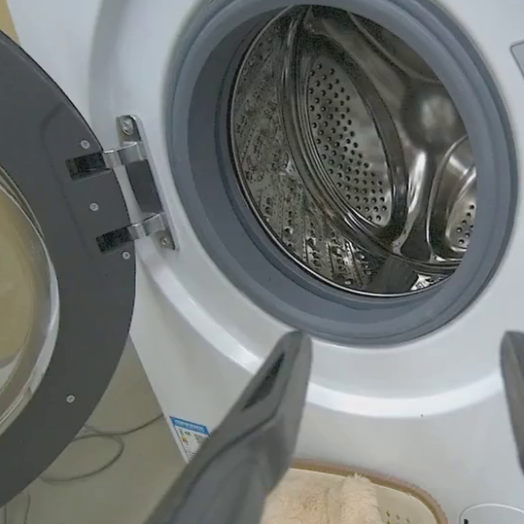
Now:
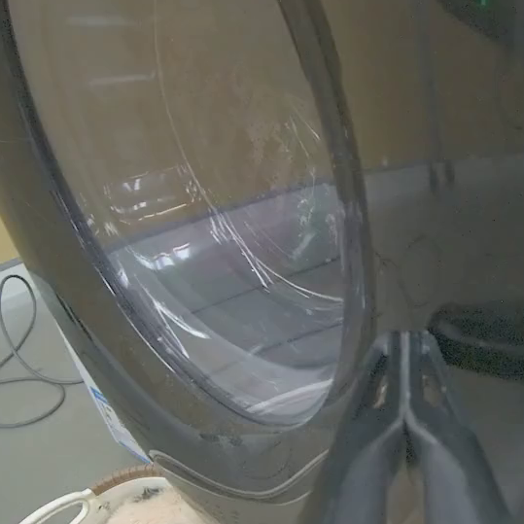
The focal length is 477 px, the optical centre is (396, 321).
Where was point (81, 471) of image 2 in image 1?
hidden
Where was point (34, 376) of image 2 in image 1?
[94, 433]
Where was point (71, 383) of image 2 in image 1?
[132, 430]
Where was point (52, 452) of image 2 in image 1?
[128, 491]
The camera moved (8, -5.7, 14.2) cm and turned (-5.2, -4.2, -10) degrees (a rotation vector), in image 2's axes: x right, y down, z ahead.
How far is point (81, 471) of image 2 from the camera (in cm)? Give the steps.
In image 1: hidden, so can't triangulate
Depth ~ 63.7 cm
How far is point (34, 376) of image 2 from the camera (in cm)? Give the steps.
In image 1: (94, 433)
Lens distortion: too large to triangulate
Depth ~ 77.4 cm
